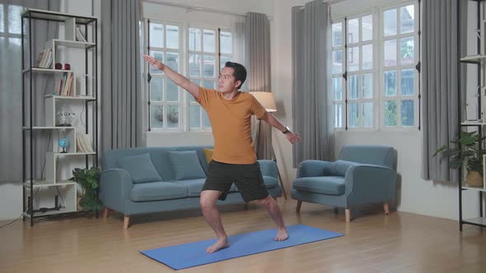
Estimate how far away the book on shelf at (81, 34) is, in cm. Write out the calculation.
Opposite edges: (76, 27), (83, 41)
Actual span ≈ 17.4 cm
Span in the image = √((83 − 76)² + (41 − 27)²) = 16 px
Focal length ≈ 520 px
Distance = focal length × actual span ÷ span in the image = 520 × 17.4 ÷ 16 = 565.5 cm
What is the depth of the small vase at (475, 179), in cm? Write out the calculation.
Opposite edges: (465, 179), (483, 179)
Actual span ≈ 15.6 cm
Span in the image = 483 − 465 = 18 px
Distance = focal length × actual span ÷ span in the image = 520 × 15.6 ÷ 18 = 450.7 cm
